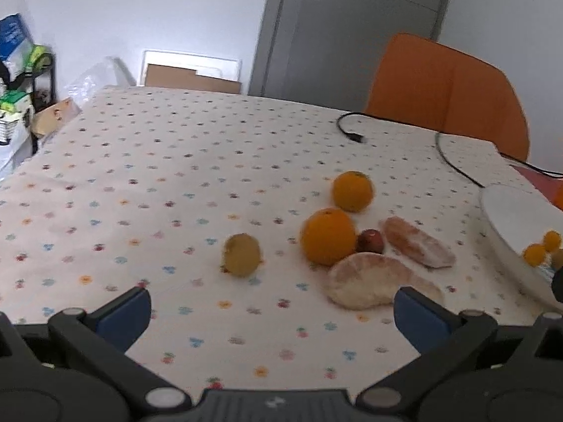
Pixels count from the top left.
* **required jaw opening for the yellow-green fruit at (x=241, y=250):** 2.4 centimeters.
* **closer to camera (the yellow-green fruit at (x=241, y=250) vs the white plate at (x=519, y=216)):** The yellow-green fruit.
